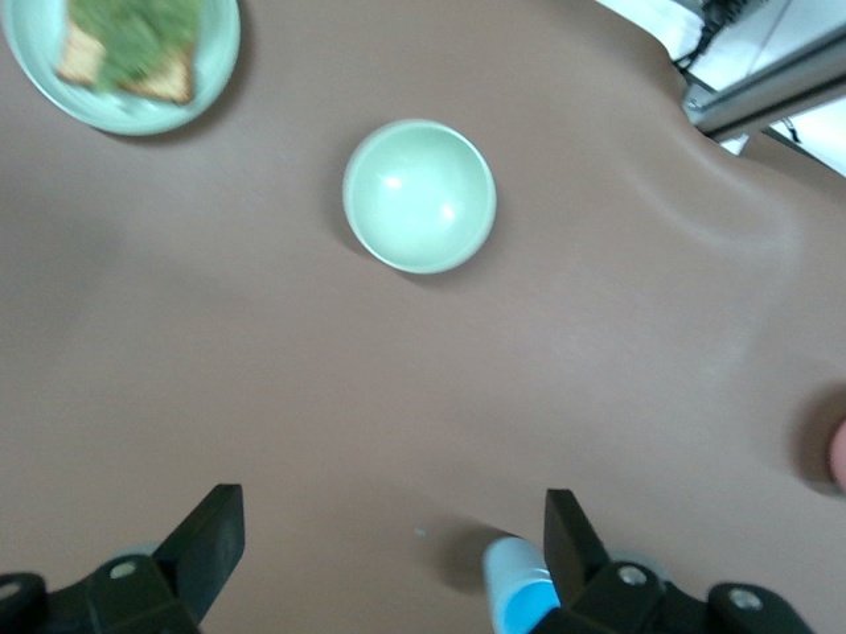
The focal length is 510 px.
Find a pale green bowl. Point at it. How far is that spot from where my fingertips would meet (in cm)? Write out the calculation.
Where the fingertips would meet: at (395, 516), depth ≈ 16.4 cm
Pale green bowl: at (418, 184), depth ≈ 50.7 cm
Ahead = object depth - fingertip depth = 50.7 - 16.4 = 34.3 cm
Right of the fingertips ≈ 0.2 cm
Down from the fingertips ≈ -19.9 cm
Distance = sqrt(ahead^2 + right^2 + down^2) = sqrt(34.3^2 + 0.2^2 + (-19.9)^2) = 39.7 cm
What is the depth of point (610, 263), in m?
0.542
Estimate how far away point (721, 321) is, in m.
0.559
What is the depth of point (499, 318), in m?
0.537
